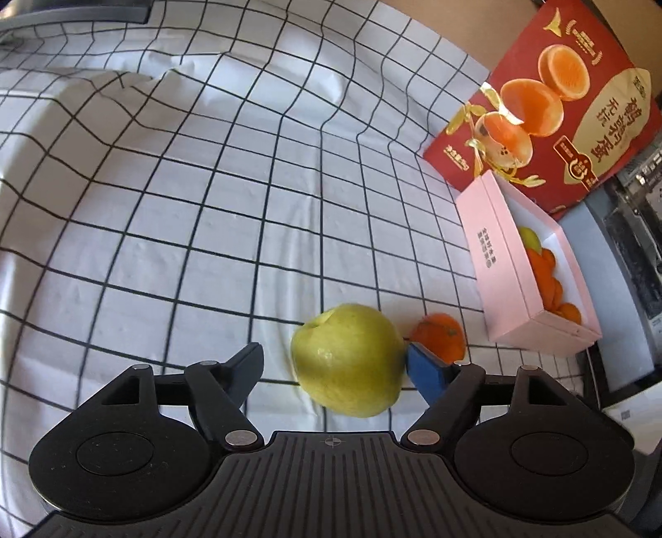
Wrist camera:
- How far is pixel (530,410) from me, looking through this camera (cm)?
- 6.2 cm
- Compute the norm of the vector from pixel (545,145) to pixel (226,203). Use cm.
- 38.0 cm
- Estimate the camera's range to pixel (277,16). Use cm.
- 24.0 cm
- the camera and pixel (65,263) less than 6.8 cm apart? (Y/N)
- N
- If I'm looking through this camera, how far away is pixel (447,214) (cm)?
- 34.8 cm
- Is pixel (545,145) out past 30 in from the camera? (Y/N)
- N
